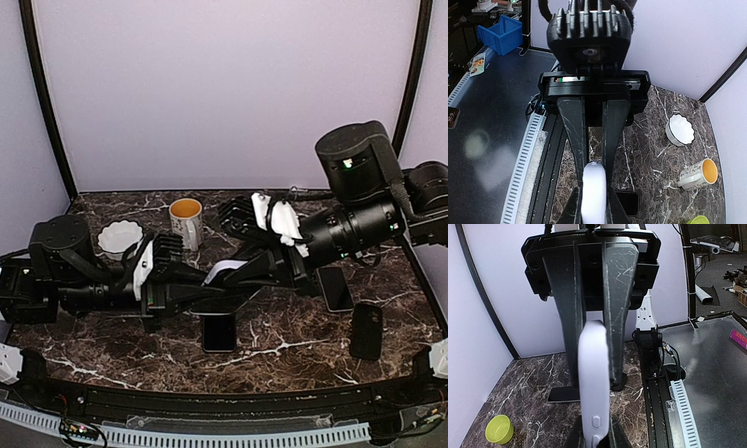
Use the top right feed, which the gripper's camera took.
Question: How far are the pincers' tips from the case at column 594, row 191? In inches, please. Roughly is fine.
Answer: 1 in

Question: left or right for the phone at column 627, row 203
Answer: right

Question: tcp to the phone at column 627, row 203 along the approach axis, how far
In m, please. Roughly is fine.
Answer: 0.19 m

